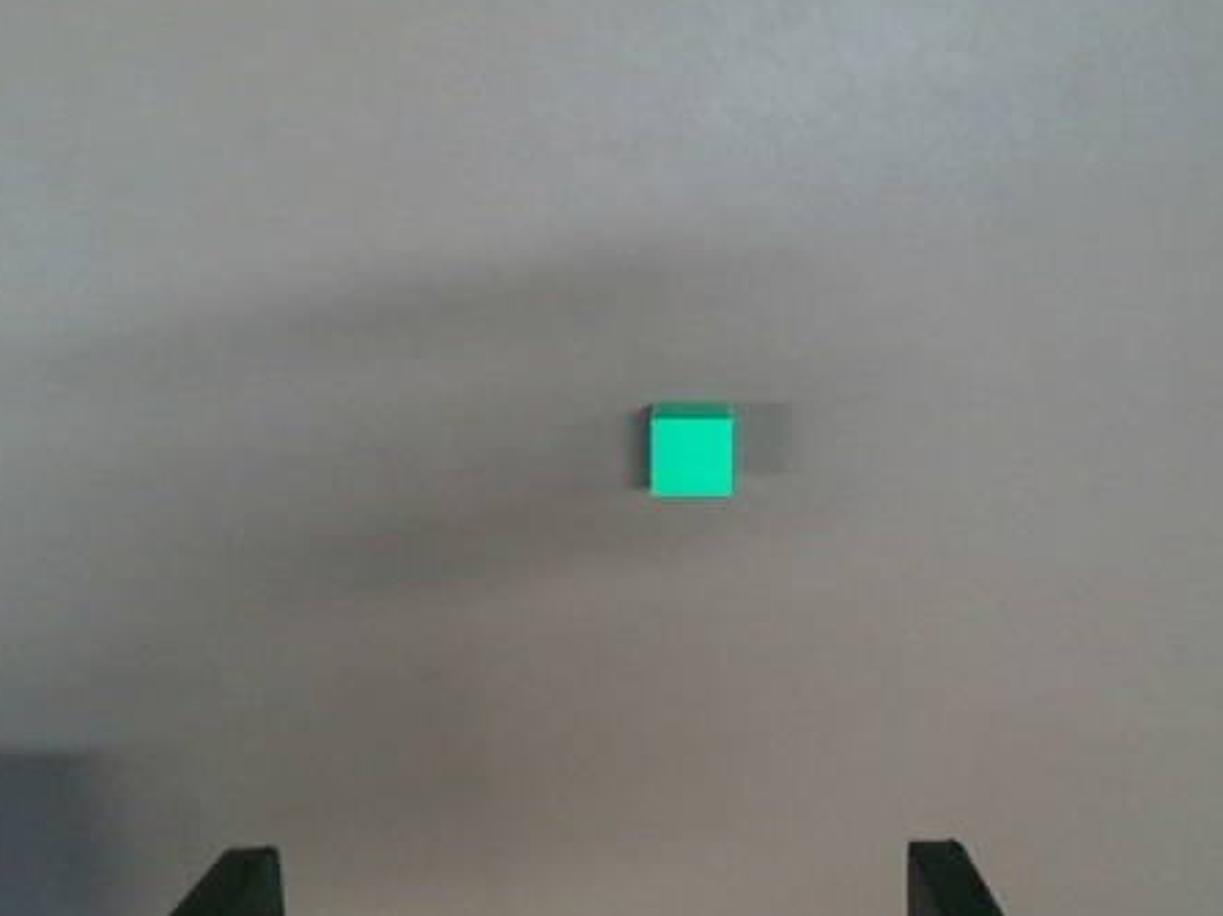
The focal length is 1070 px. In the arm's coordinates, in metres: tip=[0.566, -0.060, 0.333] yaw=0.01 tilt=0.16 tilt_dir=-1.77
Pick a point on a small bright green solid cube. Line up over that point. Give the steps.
Small bright green solid cube: at (689, 429)
Where the gripper would land: (659, 415)
Offset right in the image ≈ 0.013 m
Offset up in the image ≈ -0.004 m
Image right, in the arm's axes = (cos(yaw), sin(yaw)) = (cos(0.01), sin(0.01)) = (1.000, 0.010)
Image up, in the arm's axes = (-sin(yaw), cos(yaw)) = (-0.010, 1.000)
Move = offset right · image right + offset up · image up = 0.013 · (1.000, 0.010) + (-0.004) · (-0.010, 1.000) = (0.013, -0.004) m
New position = tip + move = (0.566, -0.060) + (0.013, -0.004) = (0.579, -0.064) m
Length of the move = √(0.013² + (-0.004)²) = 0.014 m
Lined up to begin with (within 0.02 m)? 0.014 < 0.02, so yes
